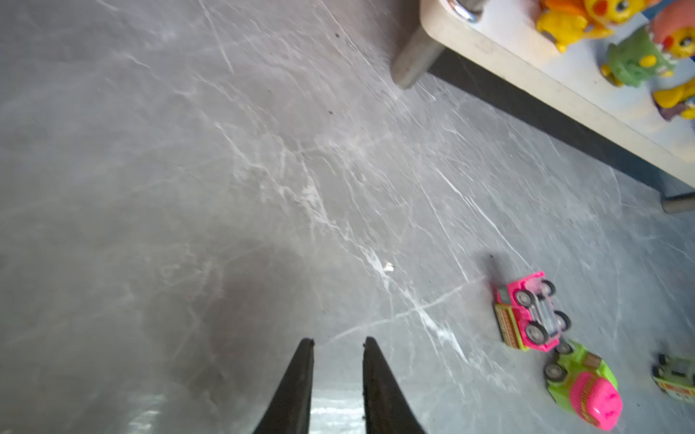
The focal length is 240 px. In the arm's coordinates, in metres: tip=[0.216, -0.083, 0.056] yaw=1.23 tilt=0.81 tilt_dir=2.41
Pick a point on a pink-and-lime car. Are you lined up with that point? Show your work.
Pink-and-lime car: at (532, 324)
Spot straight below the gripper: (304, 331)
Offset right in the picture ≈ 0.151 m
Offset up in the picture ≈ -0.002 m
Picture right, in the arm's axes = (cos(yaw), sin(yaw)) = (cos(1.23), sin(1.23)) = (0.334, 0.942)
Picture up, in the arm's axes = (-sin(yaw), cos(yaw)) = (-0.942, 0.334)
Move = offset right × picture right + offset up × picture up = 0.151 × (0.334, 0.942) + (-0.002) × (-0.942, 0.334) = (0.052, 0.142) m
Target = tip + move = (0.216, -0.083) + (0.052, 0.142) = (0.268, 0.059) m
Distance to move = √(0.052² + 0.142²) = 0.151 m
Lined up (within 0.02 m)? 0.151 ≥ 0.02, so no
